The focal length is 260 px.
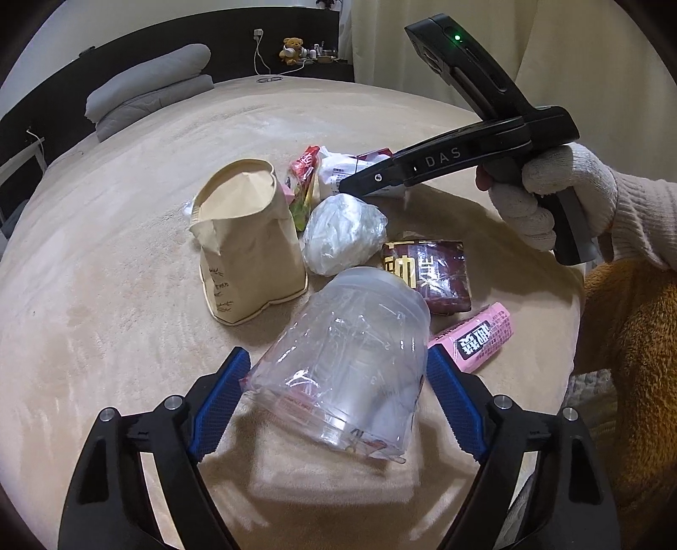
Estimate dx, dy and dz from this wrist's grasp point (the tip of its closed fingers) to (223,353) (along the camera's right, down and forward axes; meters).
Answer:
(-0.070, 0.008, 0.012)

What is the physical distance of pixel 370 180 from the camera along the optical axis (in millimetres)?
179

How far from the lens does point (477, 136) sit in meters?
0.109

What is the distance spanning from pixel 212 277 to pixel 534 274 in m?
0.264

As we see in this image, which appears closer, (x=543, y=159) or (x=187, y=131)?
(x=543, y=159)

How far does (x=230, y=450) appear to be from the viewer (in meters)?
0.109

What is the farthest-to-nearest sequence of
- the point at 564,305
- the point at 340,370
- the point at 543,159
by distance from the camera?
1. the point at 564,305
2. the point at 543,159
3. the point at 340,370

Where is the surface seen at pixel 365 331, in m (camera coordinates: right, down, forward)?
(0.010, 0.018, 0.097)

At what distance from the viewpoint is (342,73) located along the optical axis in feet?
5.062

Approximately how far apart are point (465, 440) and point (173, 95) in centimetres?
144.3

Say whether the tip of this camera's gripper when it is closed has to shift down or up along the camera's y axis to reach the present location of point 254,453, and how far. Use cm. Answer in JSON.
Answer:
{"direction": "down", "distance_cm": 5.5}

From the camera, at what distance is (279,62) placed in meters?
1.368

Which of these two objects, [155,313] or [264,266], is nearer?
[264,266]

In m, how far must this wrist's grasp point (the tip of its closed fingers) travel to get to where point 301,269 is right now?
0.055

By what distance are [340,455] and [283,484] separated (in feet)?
0.113

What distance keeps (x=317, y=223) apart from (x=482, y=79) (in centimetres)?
13.5

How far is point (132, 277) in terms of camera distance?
16.6 cm

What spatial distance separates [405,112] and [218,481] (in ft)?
2.306

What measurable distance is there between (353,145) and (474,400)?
1.101ft

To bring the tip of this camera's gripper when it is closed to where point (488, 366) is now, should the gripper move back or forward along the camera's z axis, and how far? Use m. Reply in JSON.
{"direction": "forward", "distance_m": 0.020}

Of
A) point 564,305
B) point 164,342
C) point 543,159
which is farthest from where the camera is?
point 564,305

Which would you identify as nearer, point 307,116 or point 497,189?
point 497,189

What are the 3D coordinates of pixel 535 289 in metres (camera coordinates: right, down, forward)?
(0.179, 0.007, 0.191)

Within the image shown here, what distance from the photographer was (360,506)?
3.82 inches

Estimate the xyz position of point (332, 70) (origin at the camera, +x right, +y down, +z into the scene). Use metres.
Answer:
(-0.056, -1.582, 1.487)

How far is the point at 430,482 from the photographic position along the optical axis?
0.347ft

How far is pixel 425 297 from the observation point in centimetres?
15.1
